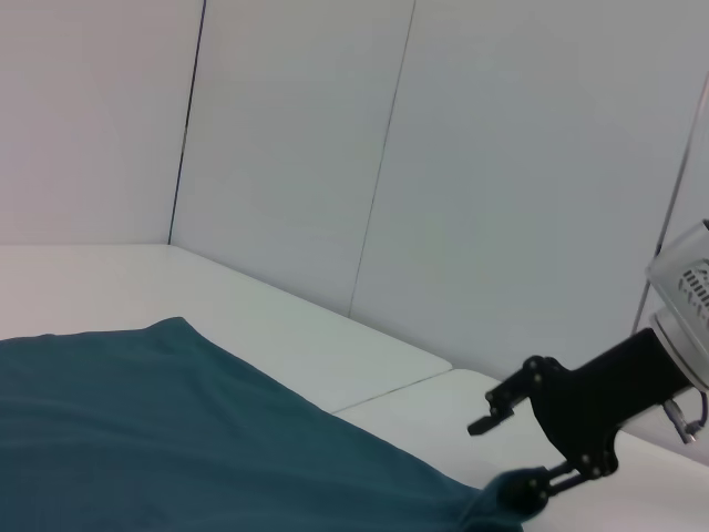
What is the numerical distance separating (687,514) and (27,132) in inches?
36.17

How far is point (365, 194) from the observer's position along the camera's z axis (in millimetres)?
990

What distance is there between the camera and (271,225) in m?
1.09

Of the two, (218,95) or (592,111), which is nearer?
(592,111)

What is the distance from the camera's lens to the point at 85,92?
39.55 inches

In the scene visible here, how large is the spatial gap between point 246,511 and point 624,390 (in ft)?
0.88

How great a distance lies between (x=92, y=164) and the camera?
104.4cm

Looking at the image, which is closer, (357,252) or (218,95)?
(357,252)

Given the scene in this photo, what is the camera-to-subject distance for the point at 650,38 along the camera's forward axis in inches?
30.42

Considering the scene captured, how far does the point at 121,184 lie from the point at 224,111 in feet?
0.68

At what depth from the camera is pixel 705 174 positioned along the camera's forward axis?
2.450 feet

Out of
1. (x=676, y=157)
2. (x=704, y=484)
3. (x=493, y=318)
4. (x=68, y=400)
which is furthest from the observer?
(x=493, y=318)

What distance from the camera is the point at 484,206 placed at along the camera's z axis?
88.8cm

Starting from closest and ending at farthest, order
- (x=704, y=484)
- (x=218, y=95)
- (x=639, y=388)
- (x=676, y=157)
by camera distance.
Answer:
(x=639, y=388), (x=704, y=484), (x=676, y=157), (x=218, y=95)

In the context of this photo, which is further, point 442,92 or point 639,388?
point 442,92

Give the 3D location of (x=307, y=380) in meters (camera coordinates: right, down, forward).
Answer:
(-0.043, 0.118, 0.723)

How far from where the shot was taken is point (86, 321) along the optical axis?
75.3 centimetres

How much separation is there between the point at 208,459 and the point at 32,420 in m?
0.14

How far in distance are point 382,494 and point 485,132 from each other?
1.749 feet

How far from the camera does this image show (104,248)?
1080 millimetres

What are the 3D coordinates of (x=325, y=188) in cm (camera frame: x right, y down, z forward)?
(-3.4, -12.5, 102.9)

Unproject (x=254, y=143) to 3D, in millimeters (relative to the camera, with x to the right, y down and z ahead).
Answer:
(-152, -207, 1099)

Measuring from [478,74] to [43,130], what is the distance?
609 mm
